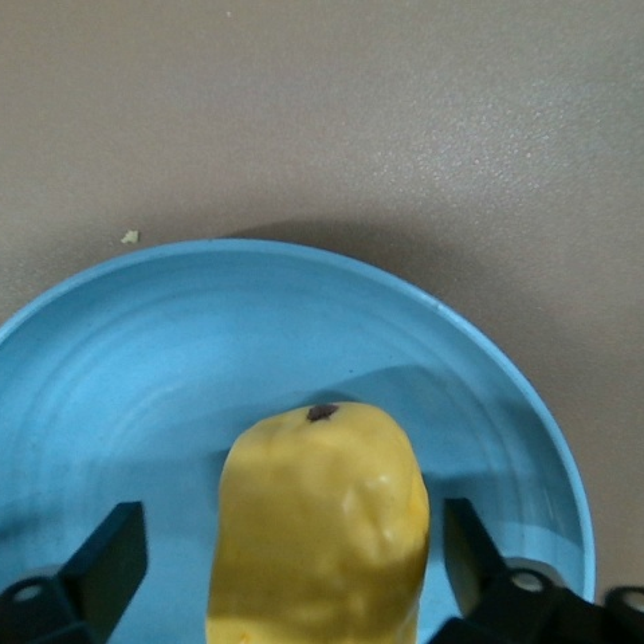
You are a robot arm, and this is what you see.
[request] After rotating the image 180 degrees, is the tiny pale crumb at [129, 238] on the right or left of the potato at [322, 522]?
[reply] right
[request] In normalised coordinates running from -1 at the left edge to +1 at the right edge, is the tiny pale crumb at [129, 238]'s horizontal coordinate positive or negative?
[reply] negative
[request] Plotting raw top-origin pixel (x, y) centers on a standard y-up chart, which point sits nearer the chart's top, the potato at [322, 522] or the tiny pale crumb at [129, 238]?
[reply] the potato
